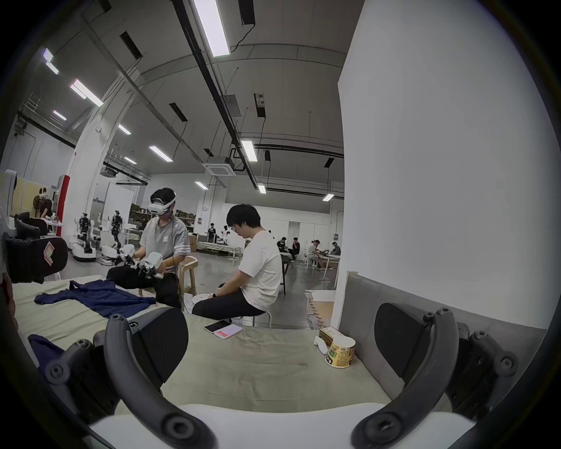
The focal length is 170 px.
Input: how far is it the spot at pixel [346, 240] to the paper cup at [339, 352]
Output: approximately 89.9 centimeters
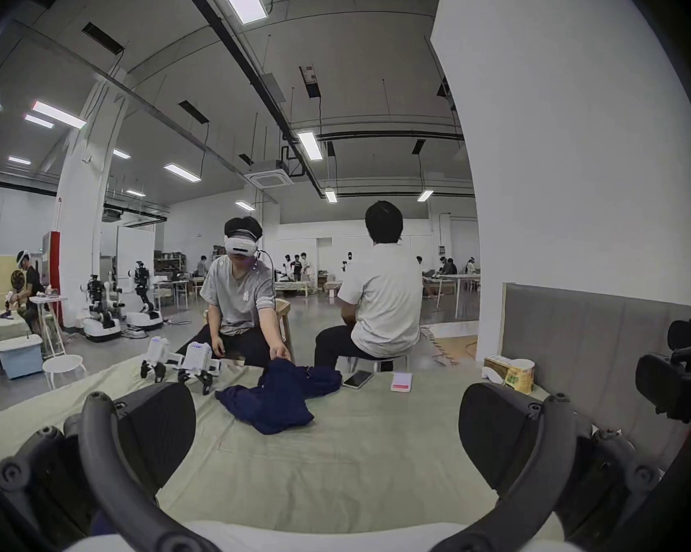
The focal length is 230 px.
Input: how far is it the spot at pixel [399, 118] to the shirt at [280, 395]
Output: approximately 710.1 centimeters
